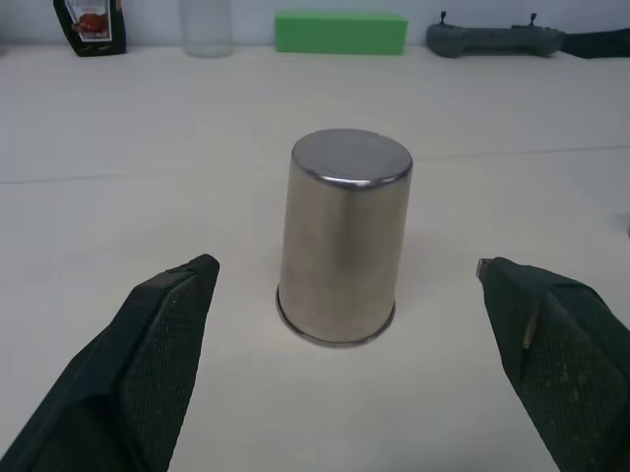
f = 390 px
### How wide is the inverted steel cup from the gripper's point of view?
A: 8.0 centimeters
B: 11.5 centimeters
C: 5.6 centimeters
C

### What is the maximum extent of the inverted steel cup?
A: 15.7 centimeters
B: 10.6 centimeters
B

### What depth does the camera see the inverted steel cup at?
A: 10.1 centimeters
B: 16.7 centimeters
B

